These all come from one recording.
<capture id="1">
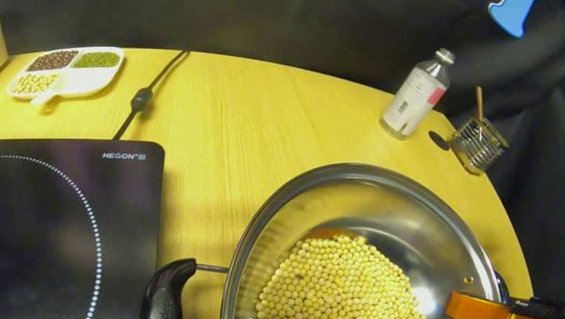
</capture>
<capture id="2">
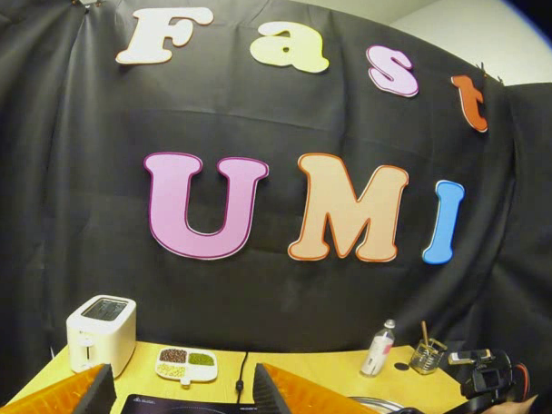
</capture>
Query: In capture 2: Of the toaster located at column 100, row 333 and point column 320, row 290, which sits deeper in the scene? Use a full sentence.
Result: Comparing how far the toaster located at column 100, row 333 and point column 320, row 290 are from the camera, the farther is point column 320, row 290.
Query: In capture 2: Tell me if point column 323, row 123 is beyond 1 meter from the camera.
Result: No.
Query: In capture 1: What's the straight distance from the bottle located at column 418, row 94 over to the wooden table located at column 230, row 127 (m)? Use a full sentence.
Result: The real-world distance between the bottle located at column 418, row 94 and the wooden table located at column 230, row 127 is approximately 0.290 meters.
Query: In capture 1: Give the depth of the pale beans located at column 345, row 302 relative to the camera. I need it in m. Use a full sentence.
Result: The depth at the pale beans located at column 345, row 302 is 0.207 meters.
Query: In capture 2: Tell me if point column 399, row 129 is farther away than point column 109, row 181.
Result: Yes.
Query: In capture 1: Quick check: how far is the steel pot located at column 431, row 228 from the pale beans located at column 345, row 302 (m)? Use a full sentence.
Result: Between the steel pot located at column 431, row 228 and the pale beans located at column 345, row 302, the distance is 0.112 meters.
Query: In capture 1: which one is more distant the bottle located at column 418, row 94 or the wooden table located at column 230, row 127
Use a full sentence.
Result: Of the bottle located at column 418, row 94 and the wooden table located at column 230, row 127, the one with the larger depth is the bottle.
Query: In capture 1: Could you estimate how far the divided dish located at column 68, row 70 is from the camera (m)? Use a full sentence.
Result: Looking through the camera, the divided dish located at column 68, row 70 is about 0.319 meters away.
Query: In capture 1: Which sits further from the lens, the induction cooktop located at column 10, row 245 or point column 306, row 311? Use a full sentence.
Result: Comparing how far point column 306, row 311 and the induction cooktop located at column 10, row 245 are from the camera, the farther is point column 306, row 311.
